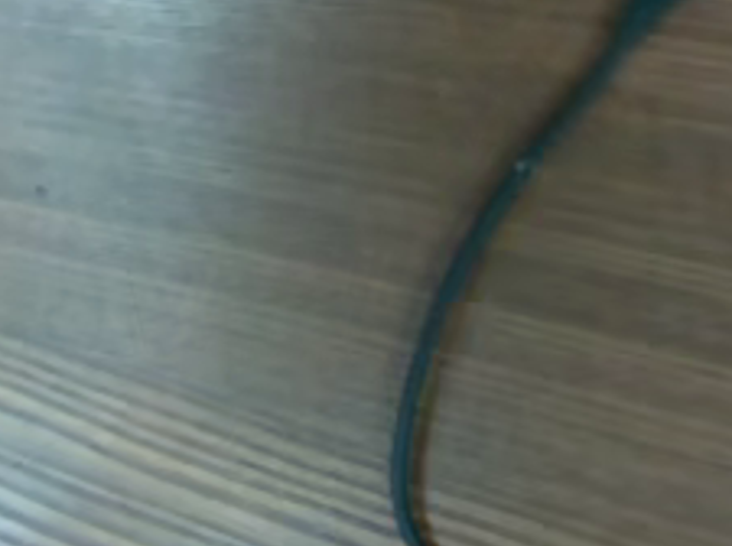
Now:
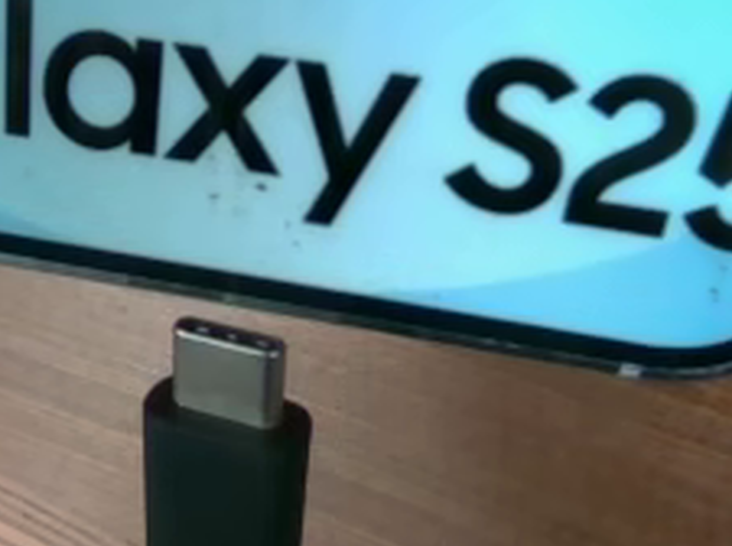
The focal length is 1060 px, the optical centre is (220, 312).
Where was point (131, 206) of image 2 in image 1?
moved
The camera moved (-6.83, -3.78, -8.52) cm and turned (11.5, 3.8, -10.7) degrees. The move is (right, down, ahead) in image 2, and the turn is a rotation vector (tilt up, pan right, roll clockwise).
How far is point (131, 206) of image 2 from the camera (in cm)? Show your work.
Same point in image 1: it moved, so can't triangulate
Estimated depth ~ 6.3 cm
